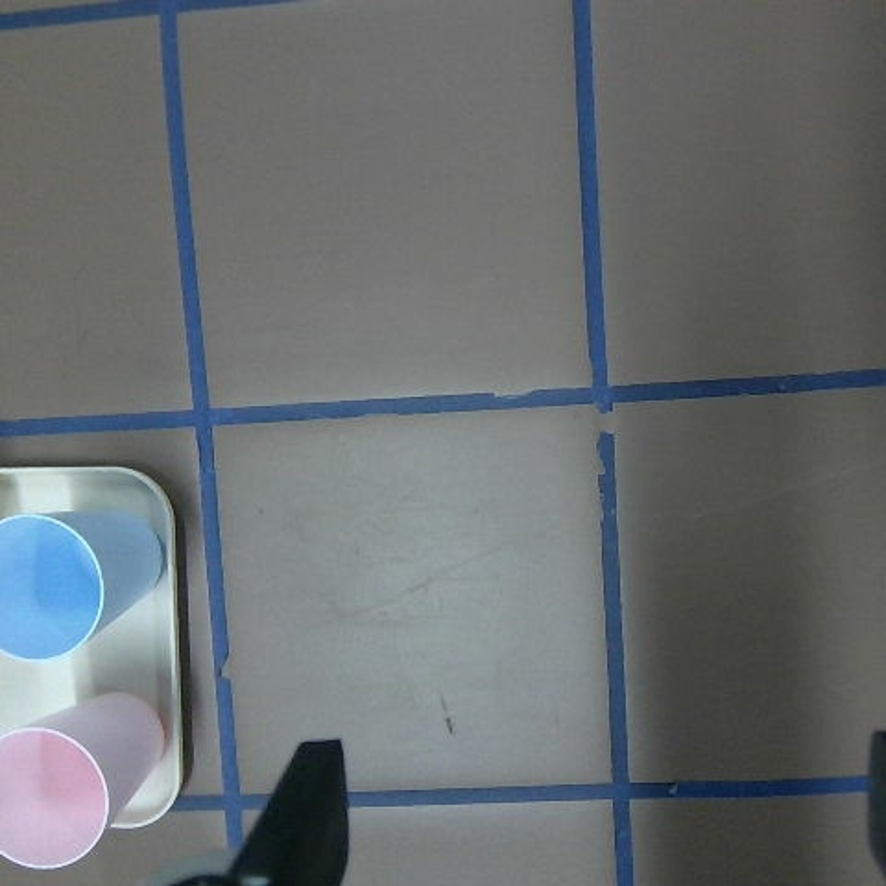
how far to the cup near [48, 576] from the fingertips
In cm, please. Round it. Answer in a sentence. -> The distance from the fingertips to the cup near [48, 576] is 43 cm.
